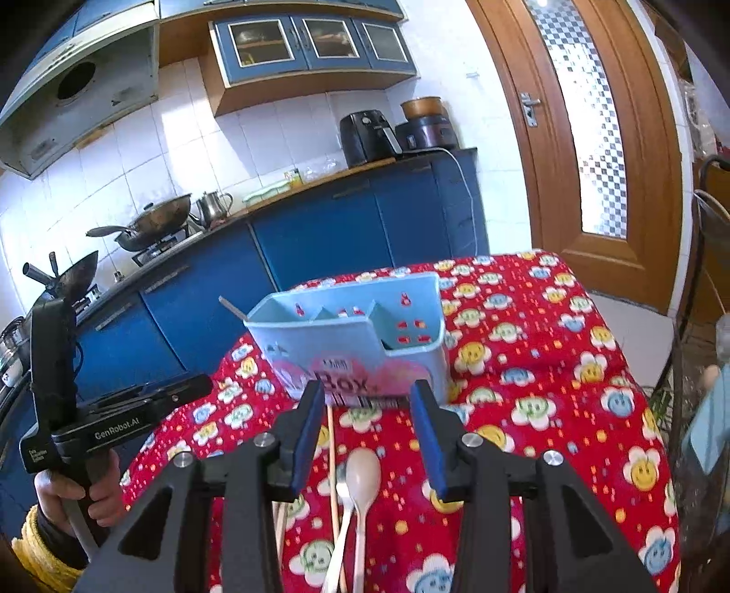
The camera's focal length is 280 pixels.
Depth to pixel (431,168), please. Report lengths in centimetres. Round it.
Approx. 111 centimetres
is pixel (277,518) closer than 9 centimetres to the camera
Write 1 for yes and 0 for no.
0
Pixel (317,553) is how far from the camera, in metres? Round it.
Approx. 0.15 metres
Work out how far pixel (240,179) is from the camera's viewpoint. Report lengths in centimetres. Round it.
Approx. 109 centimetres
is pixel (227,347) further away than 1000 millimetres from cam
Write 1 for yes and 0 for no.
0
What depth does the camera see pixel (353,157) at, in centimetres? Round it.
Approx. 118 centimetres
